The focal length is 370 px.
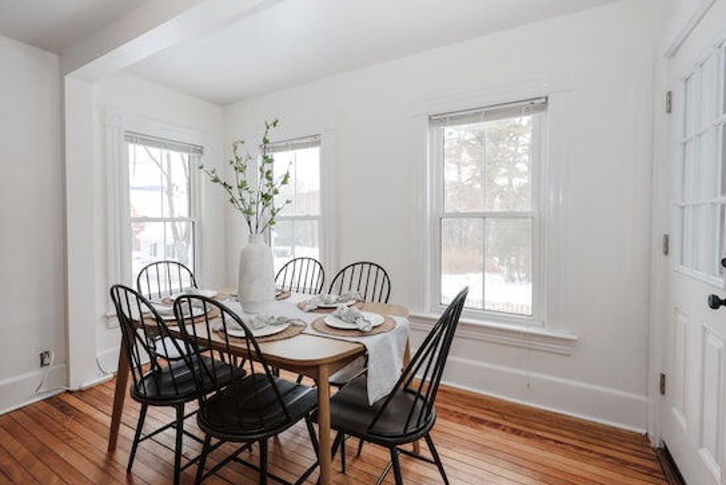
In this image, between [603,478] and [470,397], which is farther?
[470,397]

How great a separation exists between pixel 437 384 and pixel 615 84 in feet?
6.85

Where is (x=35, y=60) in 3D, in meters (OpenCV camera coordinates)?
(-2.39, -1.32, 2.51)

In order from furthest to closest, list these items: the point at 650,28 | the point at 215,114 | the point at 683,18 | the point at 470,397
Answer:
1. the point at 215,114
2. the point at 470,397
3. the point at 650,28
4. the point at 683,18

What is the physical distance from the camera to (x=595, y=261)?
2422mm

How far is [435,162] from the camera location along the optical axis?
2.93 meters

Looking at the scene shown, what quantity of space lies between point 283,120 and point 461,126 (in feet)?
5.65

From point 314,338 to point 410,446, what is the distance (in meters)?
0.99

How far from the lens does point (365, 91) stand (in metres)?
3.11

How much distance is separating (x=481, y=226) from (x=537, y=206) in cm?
40

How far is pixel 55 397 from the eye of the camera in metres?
2.65

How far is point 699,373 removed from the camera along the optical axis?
5.68 feet

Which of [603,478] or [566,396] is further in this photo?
[566,396]

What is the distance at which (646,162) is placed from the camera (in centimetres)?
226

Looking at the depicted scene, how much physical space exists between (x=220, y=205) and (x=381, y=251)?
1983 mm

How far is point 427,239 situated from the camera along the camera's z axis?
9.73 ft

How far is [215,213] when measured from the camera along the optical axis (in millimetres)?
3942

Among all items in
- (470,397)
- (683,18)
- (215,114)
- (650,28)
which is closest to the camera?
(683,18)

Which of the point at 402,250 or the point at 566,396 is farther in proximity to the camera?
the point at 402,250

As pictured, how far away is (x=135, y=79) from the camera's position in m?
3.14

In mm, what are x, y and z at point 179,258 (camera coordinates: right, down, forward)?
(-1840, 156, 3635)

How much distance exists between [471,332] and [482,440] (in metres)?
0.75

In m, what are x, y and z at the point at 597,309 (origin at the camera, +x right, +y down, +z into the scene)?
(1.45, 0.41, 2.44)
